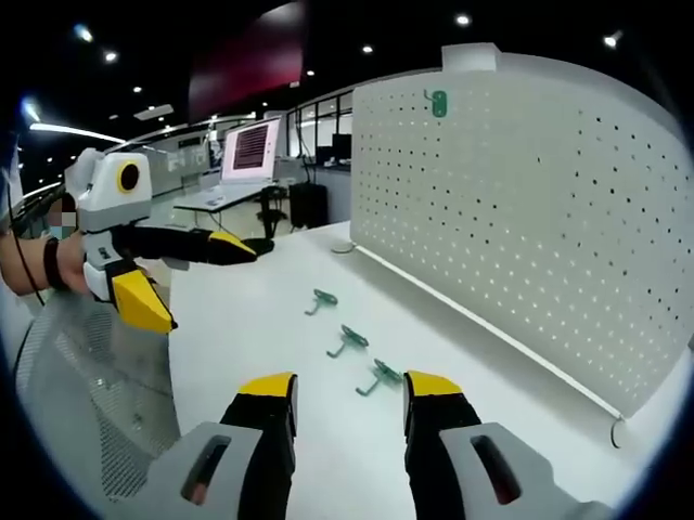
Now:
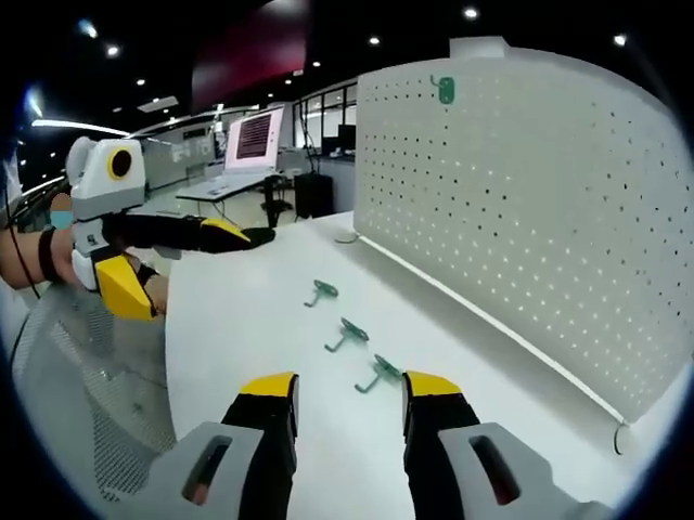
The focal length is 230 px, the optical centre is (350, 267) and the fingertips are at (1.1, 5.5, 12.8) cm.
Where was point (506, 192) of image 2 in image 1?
[497, 201]
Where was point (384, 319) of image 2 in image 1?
[383, 326]
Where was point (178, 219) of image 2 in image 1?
[185, 232]
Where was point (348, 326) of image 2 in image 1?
[348, 333]
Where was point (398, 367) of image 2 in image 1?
[397, 371]
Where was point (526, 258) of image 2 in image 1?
[517, 263]
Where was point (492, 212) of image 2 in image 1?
[484, 221]
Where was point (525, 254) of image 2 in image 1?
[516, 259]
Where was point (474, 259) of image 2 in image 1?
[467, 266]
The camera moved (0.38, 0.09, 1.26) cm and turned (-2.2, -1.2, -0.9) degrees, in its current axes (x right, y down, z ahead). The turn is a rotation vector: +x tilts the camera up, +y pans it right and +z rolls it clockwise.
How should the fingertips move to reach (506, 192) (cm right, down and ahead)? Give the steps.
Match in image 1: (497, 201)
Lens distortion: too large to triangulate
Estimated depth ≈ 22.3 cm
Right of the camera ≈ 19.2 cm
Down from the camera ≈ -9.3 cm
From the fingertips = (right, down, depth) − fingertips = (19.2, -9.3, 22.3) − (1.1, 5.5, 12.8) = (18.1, -14.8, 9.5) cm
If I closed now, would that point be between the fingertips? no
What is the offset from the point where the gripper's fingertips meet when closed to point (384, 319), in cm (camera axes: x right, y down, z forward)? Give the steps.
Match in image 1: (383, 326)
Lens distortion: small
Corrected for the turn = (383, 326) rotated by (2.2, 1.2, 0.9) degrees = (387, 317)
Shift in x = 387 − 384 = 3 px, too small to triangulate
Estimated depth ≈ 30.6 cm
Right of the camera = (x − centre x) × depth ÷ focal length = (384 − 350) × 30.6 ÷ 230 = 4.5 cm
Down from the camera = (y − centre y) × depth ÷ focal length = (319 − 267) × 30.6 ÷ 230 = 6.9 cm
From the fingertips = (right, down, depth) − fingertips = (4.5, 6.9, 30.6) − (1.1, 5.5, 12.8) = (3.4, 1.4, 17.8) cm
If I closed now, would that point be between the fingertips? no
